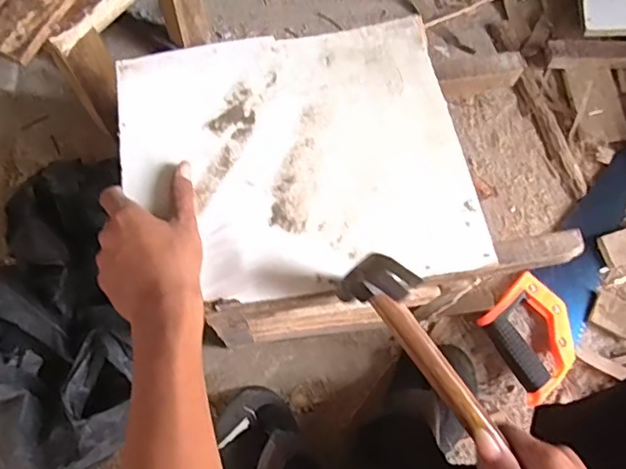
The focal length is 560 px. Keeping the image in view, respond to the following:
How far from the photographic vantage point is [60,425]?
63.5cm

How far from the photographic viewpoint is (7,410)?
2.069ft

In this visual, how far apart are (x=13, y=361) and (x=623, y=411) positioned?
25.47 inches

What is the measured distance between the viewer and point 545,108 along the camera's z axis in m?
0.846

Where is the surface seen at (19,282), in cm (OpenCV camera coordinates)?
(-35.1, 5.7, 65.9)

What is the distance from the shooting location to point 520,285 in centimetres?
73.6

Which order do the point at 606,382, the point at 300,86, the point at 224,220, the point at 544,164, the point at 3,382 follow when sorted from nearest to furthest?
the point at 224,220 < the point at 300,86 < the point at 3,382 < the point at 606,382 < the point at 544,164

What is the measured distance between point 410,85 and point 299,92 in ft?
0.348

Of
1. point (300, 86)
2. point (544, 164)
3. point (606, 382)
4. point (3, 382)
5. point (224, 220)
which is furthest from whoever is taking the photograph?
point (544, 164)

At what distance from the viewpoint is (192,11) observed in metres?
0.779

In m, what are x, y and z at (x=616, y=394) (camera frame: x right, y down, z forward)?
(0.284, 0.150, 0.535)

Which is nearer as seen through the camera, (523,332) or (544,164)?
(523,332)

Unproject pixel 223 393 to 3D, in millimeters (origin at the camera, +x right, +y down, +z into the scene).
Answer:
(-115, 203, 713)

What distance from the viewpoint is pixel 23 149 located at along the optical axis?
0.798 metres

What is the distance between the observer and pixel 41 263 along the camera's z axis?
656 mm

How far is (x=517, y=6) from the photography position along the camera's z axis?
904 mm

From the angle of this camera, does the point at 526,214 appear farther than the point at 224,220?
Yes

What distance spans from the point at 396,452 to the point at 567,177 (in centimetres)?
45.7

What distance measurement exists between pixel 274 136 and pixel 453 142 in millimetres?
165

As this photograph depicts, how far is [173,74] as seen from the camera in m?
0.543

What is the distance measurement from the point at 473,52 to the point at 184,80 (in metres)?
0.496

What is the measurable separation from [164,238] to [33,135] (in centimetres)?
49.1
